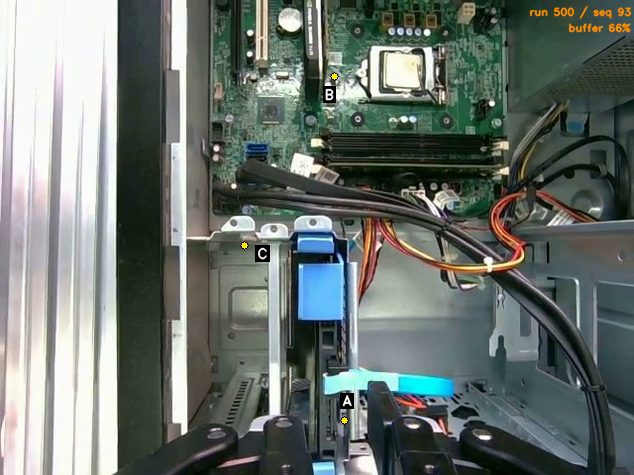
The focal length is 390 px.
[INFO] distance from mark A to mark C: 180 mm
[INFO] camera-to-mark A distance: 192 mm
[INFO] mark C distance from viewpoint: 332 mm
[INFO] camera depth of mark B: 325 mm
